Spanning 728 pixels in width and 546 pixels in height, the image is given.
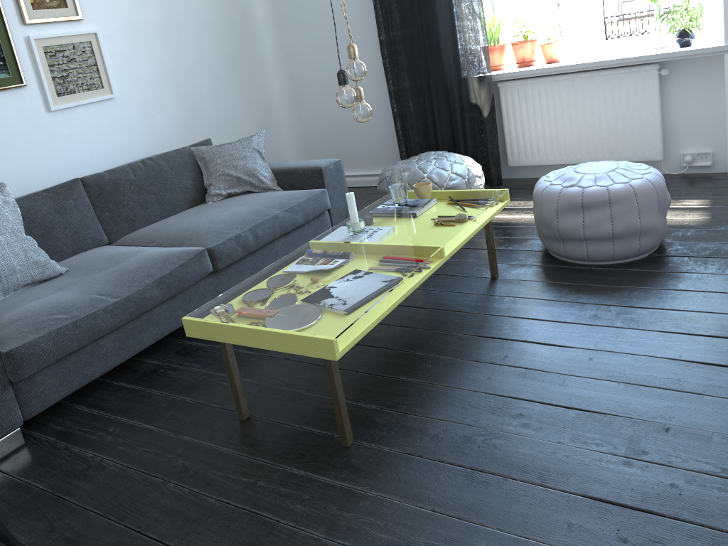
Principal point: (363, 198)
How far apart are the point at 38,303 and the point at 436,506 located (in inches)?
67.5

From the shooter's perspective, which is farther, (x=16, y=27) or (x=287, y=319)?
(x=287, y=319)

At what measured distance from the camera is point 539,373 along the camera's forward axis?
2.07 metres

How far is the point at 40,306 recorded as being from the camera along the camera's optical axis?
238 centimetres

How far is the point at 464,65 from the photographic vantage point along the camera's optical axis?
4.20 m

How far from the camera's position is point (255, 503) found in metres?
1.70

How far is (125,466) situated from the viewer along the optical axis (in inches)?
77.7

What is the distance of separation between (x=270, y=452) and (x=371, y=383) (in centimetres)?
44

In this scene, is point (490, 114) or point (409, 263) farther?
point (409, 263)

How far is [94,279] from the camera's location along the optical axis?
264 centimetres

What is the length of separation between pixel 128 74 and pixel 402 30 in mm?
1827

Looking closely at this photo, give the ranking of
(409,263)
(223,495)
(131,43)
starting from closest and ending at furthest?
1. (223,495)
2. (131,43)
3. (409,263)

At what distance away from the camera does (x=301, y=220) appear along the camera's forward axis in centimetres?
340

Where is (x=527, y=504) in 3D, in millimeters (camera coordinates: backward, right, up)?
(-1529, 399, -747)

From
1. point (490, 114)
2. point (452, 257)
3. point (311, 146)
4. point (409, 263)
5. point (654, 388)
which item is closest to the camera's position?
point (654, 388)

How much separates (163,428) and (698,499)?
5.31 feet

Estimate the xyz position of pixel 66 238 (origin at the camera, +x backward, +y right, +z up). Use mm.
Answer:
(-3061, -1455, -196)

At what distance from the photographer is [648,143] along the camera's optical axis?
12.7 ft

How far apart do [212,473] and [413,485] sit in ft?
2.02

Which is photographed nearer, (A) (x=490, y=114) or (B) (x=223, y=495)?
(B) (x=223, y=495)

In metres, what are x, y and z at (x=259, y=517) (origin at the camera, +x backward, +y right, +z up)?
(-1.65, -0.27, -0.84)

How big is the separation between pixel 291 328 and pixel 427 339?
8.74 meters

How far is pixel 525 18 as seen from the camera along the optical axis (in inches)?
177
